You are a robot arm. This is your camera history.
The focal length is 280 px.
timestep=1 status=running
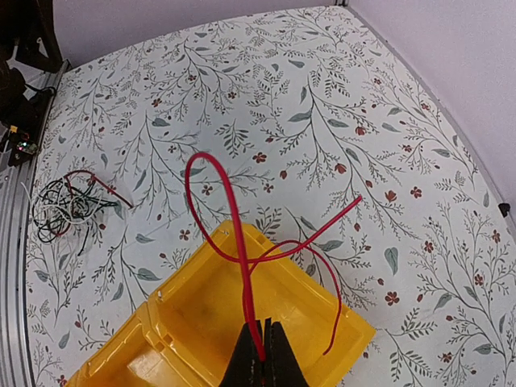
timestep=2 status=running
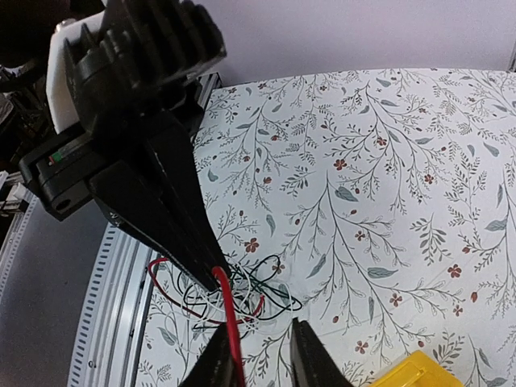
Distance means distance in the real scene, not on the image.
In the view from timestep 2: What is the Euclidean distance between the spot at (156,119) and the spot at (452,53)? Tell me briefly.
Somewhere around 63.3 cm.
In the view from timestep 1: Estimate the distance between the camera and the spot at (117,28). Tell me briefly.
Somewhere near 51.9 cm.
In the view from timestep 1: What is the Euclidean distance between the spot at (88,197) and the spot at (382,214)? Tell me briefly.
39.2 cm or so.
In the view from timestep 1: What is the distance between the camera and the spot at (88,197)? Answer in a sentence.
The spot at (88,197) sits about 33.7 cm away.
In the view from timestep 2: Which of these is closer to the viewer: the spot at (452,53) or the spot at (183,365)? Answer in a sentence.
Pretty sure it's the spot at (183,365).
